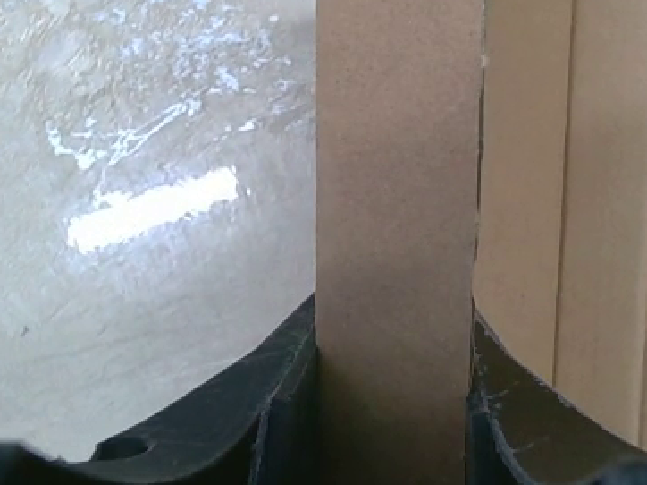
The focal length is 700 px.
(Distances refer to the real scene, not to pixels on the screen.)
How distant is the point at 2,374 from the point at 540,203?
0.651ft

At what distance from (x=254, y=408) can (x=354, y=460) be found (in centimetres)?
2.7

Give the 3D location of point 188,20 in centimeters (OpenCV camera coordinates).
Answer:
(-4.9, -8.1, 25.9)

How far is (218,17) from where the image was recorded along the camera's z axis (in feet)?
0.847

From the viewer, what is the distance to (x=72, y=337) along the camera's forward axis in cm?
26.8

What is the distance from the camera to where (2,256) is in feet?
0.875

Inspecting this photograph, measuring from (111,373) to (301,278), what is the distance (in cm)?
7.5

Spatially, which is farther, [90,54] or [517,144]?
[90,54]

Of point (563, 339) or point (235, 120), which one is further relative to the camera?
point (235, 120)

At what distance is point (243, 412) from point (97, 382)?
0.641ft

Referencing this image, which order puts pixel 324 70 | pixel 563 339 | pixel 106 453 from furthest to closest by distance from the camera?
pixel 563 339, pixel 324 70, pixel 106 453

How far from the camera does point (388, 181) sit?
0.098 meters

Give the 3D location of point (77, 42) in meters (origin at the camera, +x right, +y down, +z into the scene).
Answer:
(-0.087, -0.072, 0.261)

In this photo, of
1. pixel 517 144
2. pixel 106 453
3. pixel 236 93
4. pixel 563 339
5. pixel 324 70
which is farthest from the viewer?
pixel 236 93

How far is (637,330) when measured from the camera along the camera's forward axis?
0.668 feet

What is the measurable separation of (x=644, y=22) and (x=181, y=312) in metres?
0.186

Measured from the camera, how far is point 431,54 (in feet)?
0.301

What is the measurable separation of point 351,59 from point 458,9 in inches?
0.65

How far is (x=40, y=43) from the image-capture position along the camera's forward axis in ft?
0.859

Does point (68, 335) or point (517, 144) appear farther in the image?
point (68, 335)

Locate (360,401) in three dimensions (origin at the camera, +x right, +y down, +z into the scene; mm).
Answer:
(6, 24, 106)

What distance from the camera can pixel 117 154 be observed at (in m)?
0.263

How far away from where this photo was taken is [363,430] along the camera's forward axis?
10.7 cm
